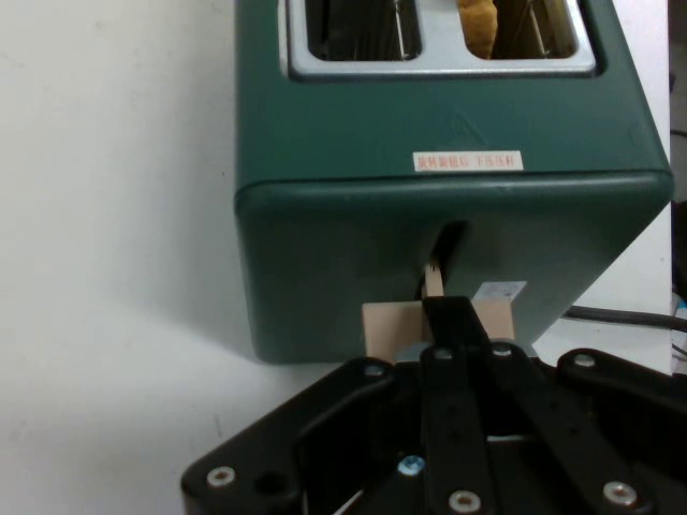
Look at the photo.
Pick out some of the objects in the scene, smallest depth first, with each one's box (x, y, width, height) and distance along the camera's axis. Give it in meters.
- green toaster: [234, 0, 439, 363]; 0.179 m
- bread slice: [458, 0, 40, 59]; 0.208 m
- black power cord: [564, 306, 123, 51]; 0.328 m

